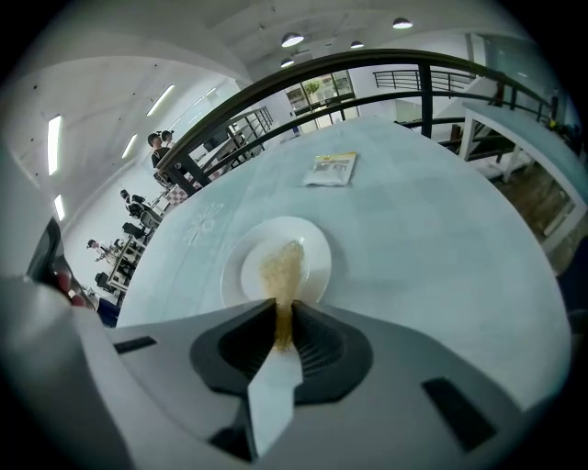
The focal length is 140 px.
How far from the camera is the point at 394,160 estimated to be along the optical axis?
19.4 cm

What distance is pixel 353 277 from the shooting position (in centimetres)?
12.8

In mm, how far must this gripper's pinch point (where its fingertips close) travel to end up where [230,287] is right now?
102

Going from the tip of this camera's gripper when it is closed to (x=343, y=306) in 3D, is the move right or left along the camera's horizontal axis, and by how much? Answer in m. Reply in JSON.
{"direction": "right", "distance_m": 0.060}

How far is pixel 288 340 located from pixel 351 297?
0.069 metres

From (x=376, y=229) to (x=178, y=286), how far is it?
371 millimetres

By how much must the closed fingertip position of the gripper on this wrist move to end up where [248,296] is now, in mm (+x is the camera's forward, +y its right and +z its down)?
(57, -42, 28)

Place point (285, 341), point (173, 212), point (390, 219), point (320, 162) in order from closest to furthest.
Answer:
point (285, 341)
point (390, 219)
point (320, 162)
point (173, 212)

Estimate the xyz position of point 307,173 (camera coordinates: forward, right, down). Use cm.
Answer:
(26.9, 4.1, -12.1)

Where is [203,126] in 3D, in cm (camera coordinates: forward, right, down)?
(50.7, -40.4, -51.4)

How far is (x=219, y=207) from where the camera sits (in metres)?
0.366

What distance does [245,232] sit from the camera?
9.63 inches

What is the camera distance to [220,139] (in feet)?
8.236

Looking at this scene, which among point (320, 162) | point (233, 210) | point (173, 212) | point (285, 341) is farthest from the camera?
point (173, 212)

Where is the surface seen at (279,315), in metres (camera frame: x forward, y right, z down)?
(0.100, -0.006, 0.066)

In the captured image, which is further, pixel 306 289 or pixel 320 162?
pixel 320 162

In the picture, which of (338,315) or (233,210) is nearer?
(338,315)

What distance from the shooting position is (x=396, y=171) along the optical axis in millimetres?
178

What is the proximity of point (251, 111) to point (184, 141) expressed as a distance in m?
3.105

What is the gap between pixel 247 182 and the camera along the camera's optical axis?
385mm

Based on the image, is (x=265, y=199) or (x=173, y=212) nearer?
(x=265, y=199)

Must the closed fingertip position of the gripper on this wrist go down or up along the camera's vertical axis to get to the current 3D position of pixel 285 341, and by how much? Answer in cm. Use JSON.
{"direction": "down", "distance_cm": 3.9}

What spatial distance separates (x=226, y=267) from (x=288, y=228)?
0.364ft

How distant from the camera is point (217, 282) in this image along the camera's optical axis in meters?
0.203

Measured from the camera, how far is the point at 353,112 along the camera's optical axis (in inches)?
162.53

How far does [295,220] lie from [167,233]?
0.596 meters

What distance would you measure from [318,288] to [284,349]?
64 mm
